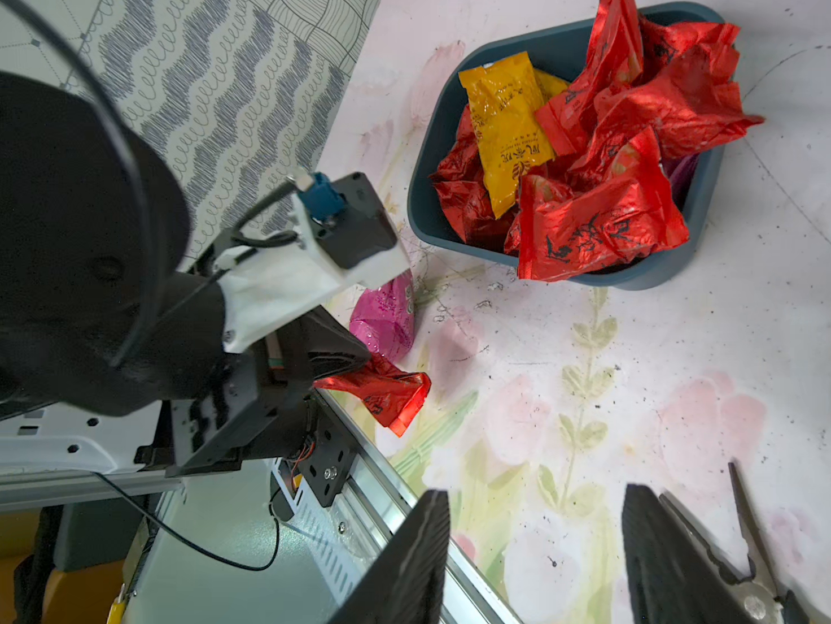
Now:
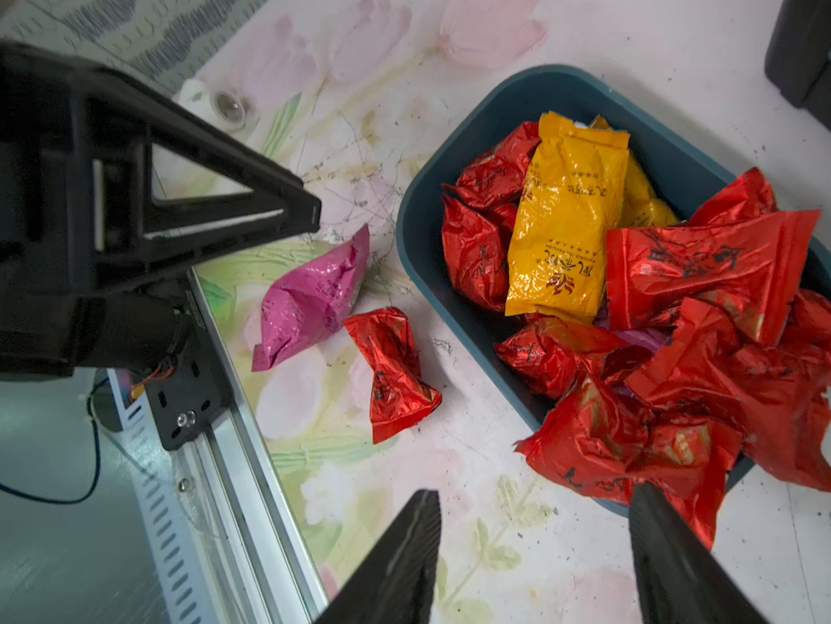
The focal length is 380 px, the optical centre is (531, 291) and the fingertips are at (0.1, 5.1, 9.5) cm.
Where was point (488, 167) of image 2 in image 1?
[457, 150]
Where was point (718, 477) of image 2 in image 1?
[654, 170]
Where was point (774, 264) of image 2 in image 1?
[623, 18]
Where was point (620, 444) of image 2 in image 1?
[565, 193]
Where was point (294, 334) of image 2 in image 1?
[377, 350]
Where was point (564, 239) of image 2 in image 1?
[509, 138]
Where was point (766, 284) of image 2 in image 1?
[625, 32]
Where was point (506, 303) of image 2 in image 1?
[493, 211]
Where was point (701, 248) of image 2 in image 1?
[593, 66]
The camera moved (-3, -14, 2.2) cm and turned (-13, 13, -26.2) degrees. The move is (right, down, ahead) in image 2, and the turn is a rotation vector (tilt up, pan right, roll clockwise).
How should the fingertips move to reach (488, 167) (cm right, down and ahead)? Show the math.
Match in image 1: (457, 150)
Lens distortion: small
Corrected for the turn = (457, 150) rotated by (13, -13, 26.2) degrees = (456, -13)
Disparity in y = -13 - 167 = -180 px
Pixels from centre = -13 - 291 = -304 px
Depth = (focal length · move down - pixels from centre · move ahead) / disparity = (380 · (-14) - (-304) · 2.2) / (-180) = (-5320 - (-668.8)) / (-180) = -4651.2 / (-180) = 25.8 cm
Right of the camera ≈ -2.9 cm
Down from the camera ≈ -7.9 cm
Offset = (right, down, depth) - fingertips = (-2.9, -7.9, 25.8) - (0.1, 5.1, 9.5) = (-3.0, -13.0, 16.3) cm
Between the fingers? no
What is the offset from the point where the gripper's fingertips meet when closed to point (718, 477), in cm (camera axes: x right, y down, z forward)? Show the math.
Match in image 1: (654, 170)
Lens distortion: small
Corrected for the turn = (654, 170) rotated by (13, -13, 26.2) degrees = (633, 132)
Disparity in y = 132 - 477 = -345 px
Pixels from centre = 132 - 291 = -159 px
Depth = (focal length · move down - pixels from centre · move ahead) / disparity = (380 · (-14) - (-159) · 2.2) / (-345) = (-5320 - (-349.8)) / (-345) = -4970.2 / (-345) = 14.4 cm
Right of the camera ≈ 7.1 cm
Down from the camera ≈ 6.6 cm
Offset = (right, down, depth) - fingertips = (7.1, 6.6, 14.4) - (0.1, 5.1, 9.5) = (7.0, 1.5, 4.9) cm
Between the fingers? no
